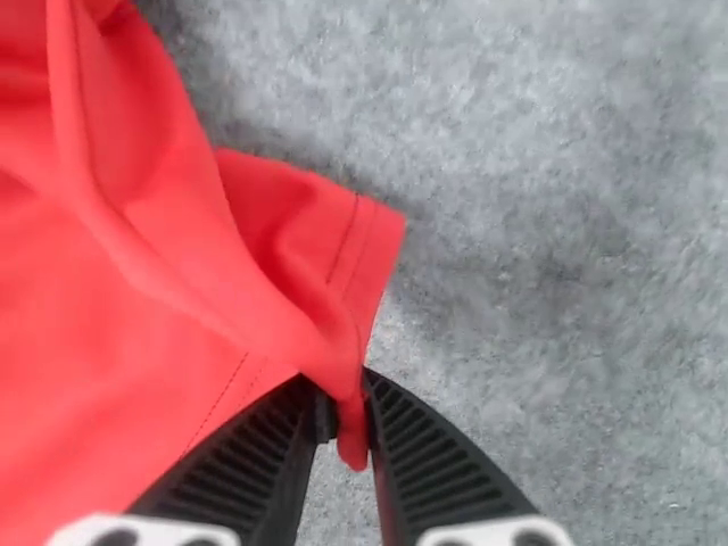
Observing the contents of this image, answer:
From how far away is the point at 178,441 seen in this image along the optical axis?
0.553 ft

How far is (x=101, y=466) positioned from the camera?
16.8 cm

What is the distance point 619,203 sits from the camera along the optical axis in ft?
0.602

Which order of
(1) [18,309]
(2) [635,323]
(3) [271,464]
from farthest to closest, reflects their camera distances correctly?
(2) [635,323], (1) [18,309], (3) [271,464]

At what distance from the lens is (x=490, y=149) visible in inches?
6.87

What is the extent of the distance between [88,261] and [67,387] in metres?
0.041

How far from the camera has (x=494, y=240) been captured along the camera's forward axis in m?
0.181

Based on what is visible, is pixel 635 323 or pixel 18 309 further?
pixel 635 323

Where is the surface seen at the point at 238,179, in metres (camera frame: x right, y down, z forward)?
(-0.041, -0.028, 0.152)

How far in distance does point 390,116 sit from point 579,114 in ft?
0.213

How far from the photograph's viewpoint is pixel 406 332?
0.605ft

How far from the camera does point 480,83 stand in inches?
6.69

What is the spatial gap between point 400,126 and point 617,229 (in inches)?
3.40

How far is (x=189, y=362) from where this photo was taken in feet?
0.546

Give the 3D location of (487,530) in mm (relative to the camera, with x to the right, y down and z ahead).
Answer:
(16, 36, 72)

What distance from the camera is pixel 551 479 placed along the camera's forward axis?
20.4 centimetres

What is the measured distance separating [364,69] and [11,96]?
4.06 inches

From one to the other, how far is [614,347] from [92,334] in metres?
0.183

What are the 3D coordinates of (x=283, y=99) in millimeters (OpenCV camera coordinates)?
(-29, -55, 164)

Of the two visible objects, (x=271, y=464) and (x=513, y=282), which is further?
(x=513, y=282)

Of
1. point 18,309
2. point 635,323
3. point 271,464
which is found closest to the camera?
point 271,464

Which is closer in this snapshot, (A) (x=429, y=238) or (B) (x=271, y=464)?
(B) (x=271, y=464)

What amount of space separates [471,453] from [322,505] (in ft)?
0.399
